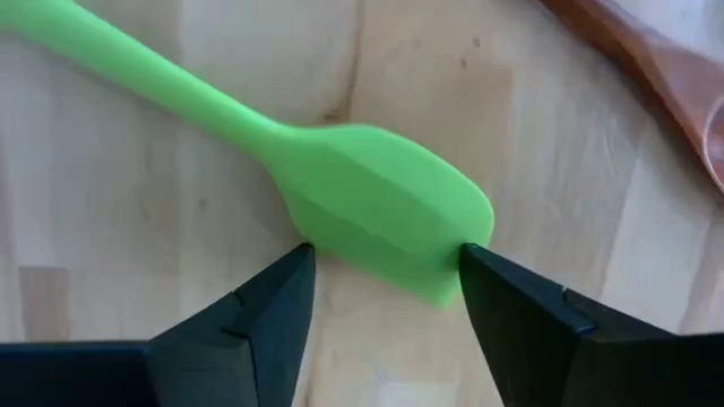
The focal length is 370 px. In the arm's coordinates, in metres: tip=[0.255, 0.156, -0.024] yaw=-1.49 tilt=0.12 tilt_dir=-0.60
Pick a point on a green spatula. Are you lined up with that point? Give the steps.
Green spatula: pixel (373, 215)
Where the gripper would land: (395, 264)
Gap right in the picture ≈ -0.008 m
Gap up in the picture ≈ 0.021 m
Picture right, in the arm's axes = (cos(yaw), sin(yaw)) = (cos(-1.49), sin(-1.49)) = (0.081, -0.997)
Picture up, in the arm's axes = (-sin(yaw), cos(yaw)) = (0.997, 0.081)
Move = gap right × picture right + gap up × picture up = -0.008 × (0.081, -0.997) + 0.021 × (0.997, 0.081) = (0.020, 0.010) m
New position = tip + move = (0.255, 0.156) + (0.020, 0.010) = (0.275, 0.166) m
Distance to move = √(0.020² + 0.010²) = 0.022 m
Lined up (within 0.02 m)? 0.022 ≥ 0.02, so no
